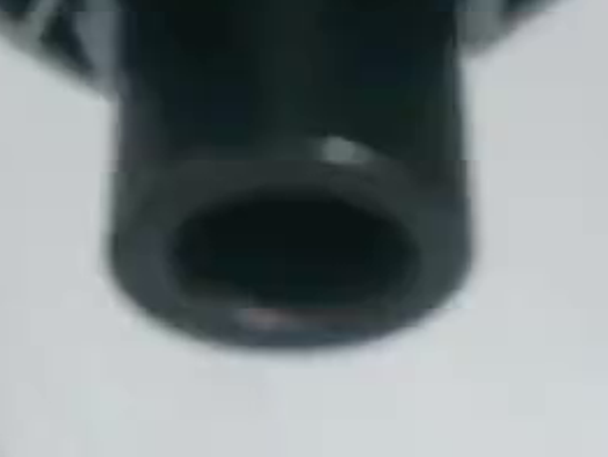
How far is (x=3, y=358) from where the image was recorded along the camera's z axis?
251 mm

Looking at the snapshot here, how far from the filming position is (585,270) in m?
0.279

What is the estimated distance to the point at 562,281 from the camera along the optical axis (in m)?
0.278

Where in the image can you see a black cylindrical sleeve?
(286,212)

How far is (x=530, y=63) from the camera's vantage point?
26.1cm
